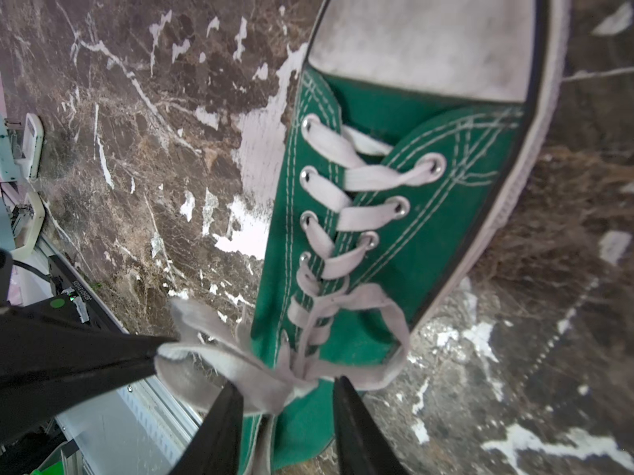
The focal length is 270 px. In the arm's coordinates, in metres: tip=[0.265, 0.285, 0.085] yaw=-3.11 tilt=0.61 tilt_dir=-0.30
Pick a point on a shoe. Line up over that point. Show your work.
Shoe: at (425, 105)
Where the gripper would land: (285, 391)
Offset right in the picture ~ 0.029 m
Offset up in the picture ~ 0.089 m
Picture right, in the arm's axes = (cos(yaw), sin(yaw)) = (cos(-3.11), sin(-3.11)) = (-1.000, -0.032)
Picture up, in the arm's axes = (-sin(yaw), cos(yaw)) = (0.032, -1.000)
Move = offset right * picture right + offset up * picture up = 0.029 * (-1.000, -0.032) + 0.089 * (0.032, -1.000) = (-0.026, -0.090) m
Goal = tip + move = (0.265, 0.285) + (-0.026, -0.090) = (0.239, 0.195) m
Distance to move = sqrt((-0.026)**2 + (-0.090)**2) = 0.094 m
Lined up already (within 0.02 m)? 0.094 >= 0.02, so no
